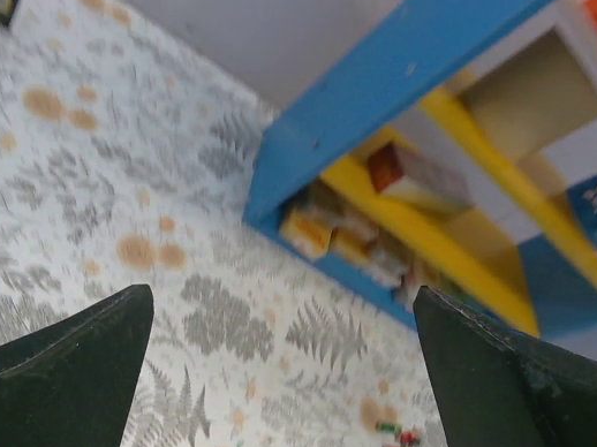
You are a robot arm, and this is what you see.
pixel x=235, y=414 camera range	45.1 centimetres
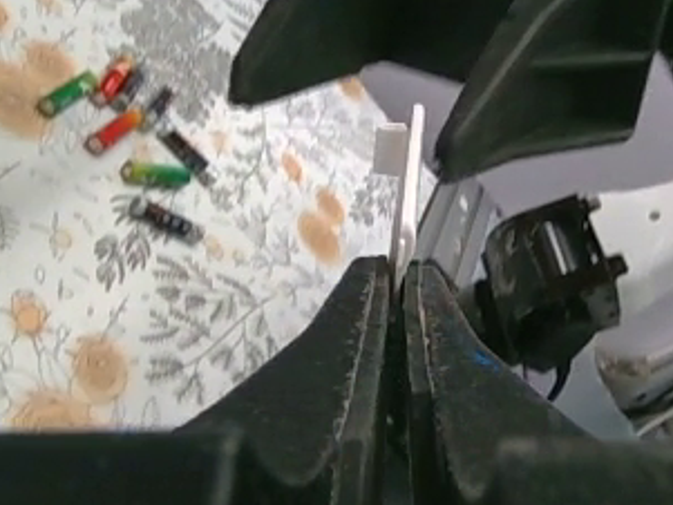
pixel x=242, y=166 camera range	55.6 centimetres
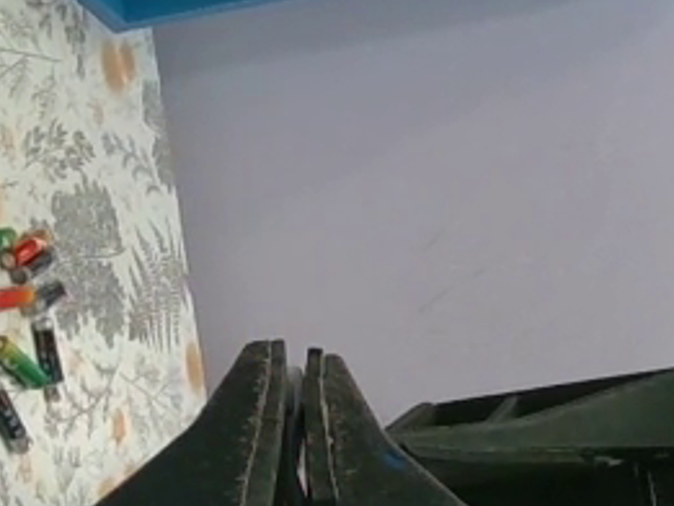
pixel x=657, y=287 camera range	81.2 centimetres
